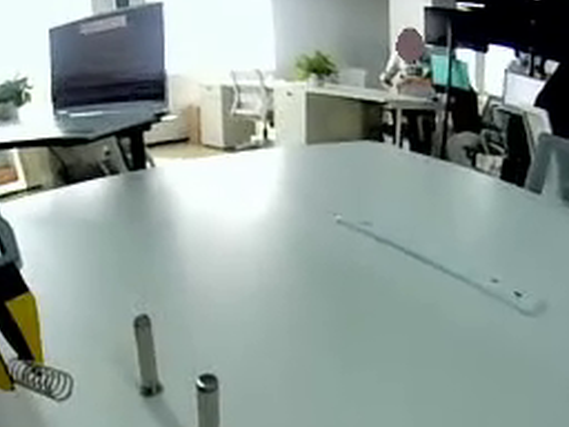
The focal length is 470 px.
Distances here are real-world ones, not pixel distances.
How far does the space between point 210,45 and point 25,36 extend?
189.4 centimetres

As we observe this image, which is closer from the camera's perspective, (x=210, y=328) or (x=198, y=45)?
(x=210, y=328)

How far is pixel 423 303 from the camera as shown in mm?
447

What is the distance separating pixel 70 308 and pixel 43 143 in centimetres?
51.8

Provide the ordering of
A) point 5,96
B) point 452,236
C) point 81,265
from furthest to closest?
point 5,96 → point 452,236 → point 81,265

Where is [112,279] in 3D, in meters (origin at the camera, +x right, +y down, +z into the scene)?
(-0.175, 0.064, 0.456)

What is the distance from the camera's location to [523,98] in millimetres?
2715

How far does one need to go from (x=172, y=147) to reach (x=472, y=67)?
310.3 centimetres

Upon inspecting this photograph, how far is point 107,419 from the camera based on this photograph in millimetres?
267

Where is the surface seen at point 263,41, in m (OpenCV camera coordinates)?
(-0.148, -1.987, 5.165)

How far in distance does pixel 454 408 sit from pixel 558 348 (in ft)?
0.566

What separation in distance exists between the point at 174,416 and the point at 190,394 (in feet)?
0.079

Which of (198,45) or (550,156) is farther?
(198,45)

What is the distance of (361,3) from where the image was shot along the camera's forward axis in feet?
19.212

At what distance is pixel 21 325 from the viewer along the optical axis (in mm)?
237

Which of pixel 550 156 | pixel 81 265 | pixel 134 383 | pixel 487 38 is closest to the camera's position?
pixel 134 383

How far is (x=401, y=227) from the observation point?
0.645 m

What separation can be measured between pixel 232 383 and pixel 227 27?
5.084m

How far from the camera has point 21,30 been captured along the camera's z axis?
11.674 feet

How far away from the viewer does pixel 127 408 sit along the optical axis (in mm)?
278

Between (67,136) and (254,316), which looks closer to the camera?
(254,316)

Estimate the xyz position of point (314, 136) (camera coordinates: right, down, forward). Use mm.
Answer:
(283, -694, 4212)

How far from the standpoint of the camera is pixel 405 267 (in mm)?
525
